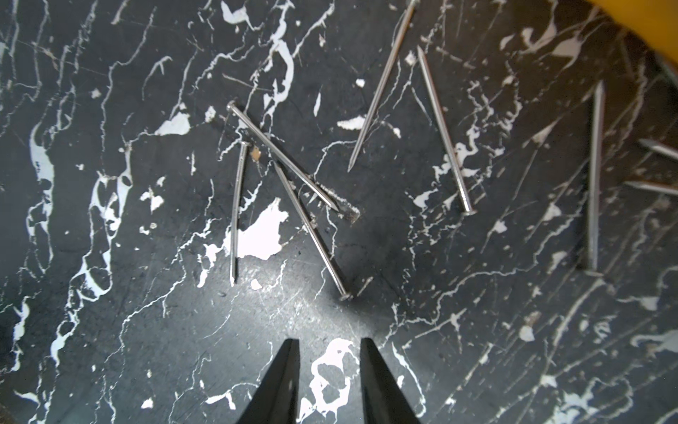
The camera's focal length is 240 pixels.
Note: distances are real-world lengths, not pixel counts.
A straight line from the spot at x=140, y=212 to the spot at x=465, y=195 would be 18 centimeters long.
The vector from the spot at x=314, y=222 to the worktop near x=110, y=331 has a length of 15 centimeters.
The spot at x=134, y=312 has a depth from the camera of 15 centimeters.
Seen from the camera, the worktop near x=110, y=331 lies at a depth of 15 centimeters.
